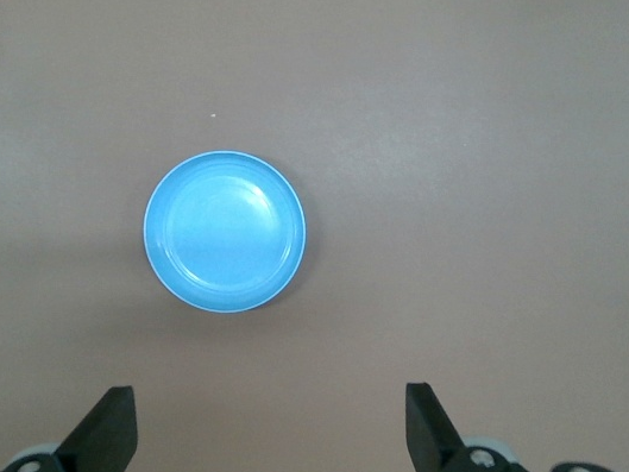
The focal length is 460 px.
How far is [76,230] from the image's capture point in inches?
22.57

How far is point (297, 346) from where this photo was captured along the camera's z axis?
23.26 inches

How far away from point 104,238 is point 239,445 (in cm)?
32.0

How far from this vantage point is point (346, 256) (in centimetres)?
58.1

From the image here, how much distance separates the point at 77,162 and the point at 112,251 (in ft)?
0.394

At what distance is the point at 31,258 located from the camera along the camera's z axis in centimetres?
57.6

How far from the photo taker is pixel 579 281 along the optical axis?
23.17 inches

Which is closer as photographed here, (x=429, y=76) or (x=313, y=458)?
(x=429, y=76)

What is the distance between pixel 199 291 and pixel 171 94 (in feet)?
0.810

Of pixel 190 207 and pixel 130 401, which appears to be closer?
pixel 130 401

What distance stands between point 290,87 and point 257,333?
31.1cm

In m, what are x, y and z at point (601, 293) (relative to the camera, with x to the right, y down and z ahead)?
(0.362, 0.072, 0.590)

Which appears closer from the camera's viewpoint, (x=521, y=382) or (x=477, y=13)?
(x=477, y=13)

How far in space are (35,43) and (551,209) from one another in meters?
0.675

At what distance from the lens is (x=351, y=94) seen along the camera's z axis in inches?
22.16

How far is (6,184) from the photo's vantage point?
56.7 cm

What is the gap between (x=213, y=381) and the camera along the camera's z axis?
593mm

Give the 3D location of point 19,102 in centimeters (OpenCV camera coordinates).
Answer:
(-37.0, -16.7, 55.7)

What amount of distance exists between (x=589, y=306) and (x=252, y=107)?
0.492 meters

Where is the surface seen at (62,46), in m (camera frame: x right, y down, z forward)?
(-0.313, -0.235, 0.552)

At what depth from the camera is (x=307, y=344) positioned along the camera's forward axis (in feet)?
1.938
